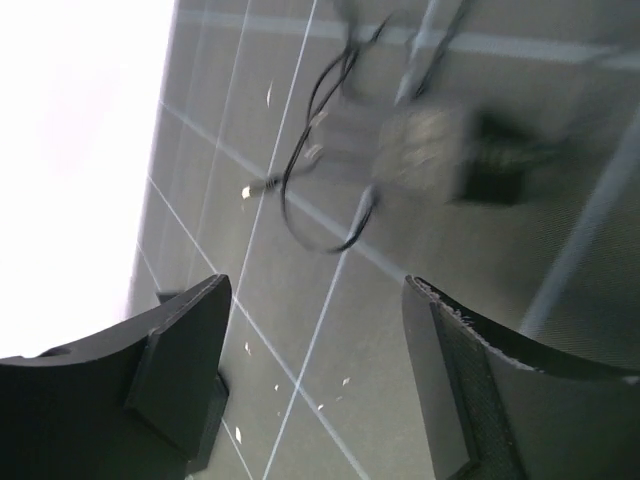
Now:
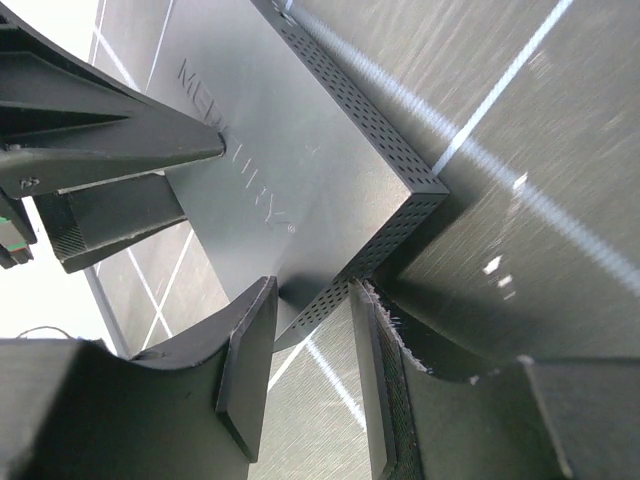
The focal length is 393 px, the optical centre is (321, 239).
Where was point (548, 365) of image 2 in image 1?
on the gripper
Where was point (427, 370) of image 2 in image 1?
on the gripper
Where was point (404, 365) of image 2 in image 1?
on the gripper
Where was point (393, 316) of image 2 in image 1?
on the gripper
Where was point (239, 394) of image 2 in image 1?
on the gripper
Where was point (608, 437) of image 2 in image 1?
on the gripper
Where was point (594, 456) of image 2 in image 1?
on the gripper
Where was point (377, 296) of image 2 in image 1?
on the gripper
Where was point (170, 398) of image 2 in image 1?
on the gripper
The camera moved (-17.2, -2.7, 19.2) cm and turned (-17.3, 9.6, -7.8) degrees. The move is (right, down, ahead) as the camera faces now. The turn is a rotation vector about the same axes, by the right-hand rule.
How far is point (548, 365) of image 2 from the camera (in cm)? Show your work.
Match in image 1: it moves with the camera, so can't triangulate
Depth by eye ≈ 3.3 cm
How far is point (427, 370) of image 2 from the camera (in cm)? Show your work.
Match in image 1: it moves with the camera, so can't triangulate
Depth by eye ≈ 6.2 cm
